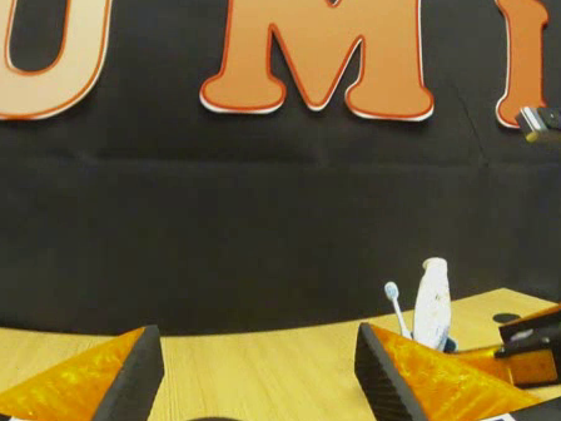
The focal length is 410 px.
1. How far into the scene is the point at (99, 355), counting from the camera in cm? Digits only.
11.5
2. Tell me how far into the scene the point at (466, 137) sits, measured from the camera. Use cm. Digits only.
63.6
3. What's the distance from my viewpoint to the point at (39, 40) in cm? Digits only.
45.5
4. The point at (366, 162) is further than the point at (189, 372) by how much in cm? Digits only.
10.4
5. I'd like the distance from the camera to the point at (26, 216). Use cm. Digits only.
49.7
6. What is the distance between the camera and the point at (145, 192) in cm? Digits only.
53.3
